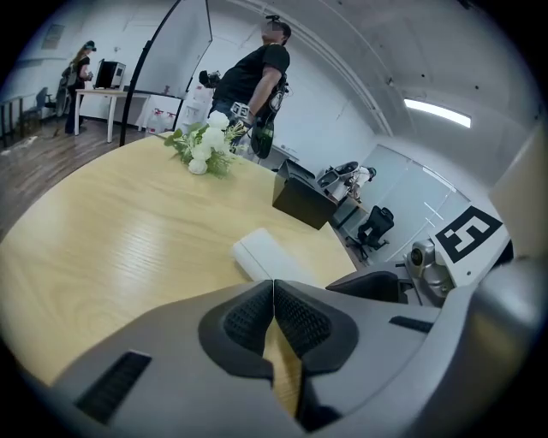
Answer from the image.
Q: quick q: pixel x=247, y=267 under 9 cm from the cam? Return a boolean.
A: false
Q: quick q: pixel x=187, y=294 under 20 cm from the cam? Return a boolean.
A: true
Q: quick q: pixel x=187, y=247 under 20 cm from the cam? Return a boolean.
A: true
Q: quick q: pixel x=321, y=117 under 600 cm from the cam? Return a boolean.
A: true
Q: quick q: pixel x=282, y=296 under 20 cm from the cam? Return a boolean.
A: true
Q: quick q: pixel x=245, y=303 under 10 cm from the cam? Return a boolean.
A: true
